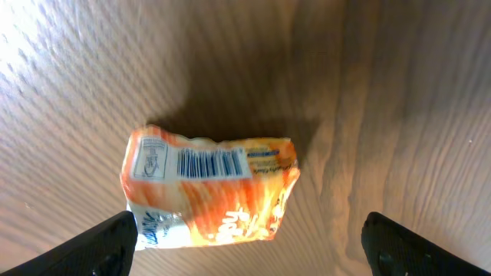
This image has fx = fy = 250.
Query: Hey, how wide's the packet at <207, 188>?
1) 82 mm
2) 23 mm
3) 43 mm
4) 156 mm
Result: 3) 43 mm
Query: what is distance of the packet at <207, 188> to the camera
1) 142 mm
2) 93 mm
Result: 2) 93 mm
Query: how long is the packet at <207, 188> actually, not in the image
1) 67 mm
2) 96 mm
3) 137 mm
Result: 1) 67 mm
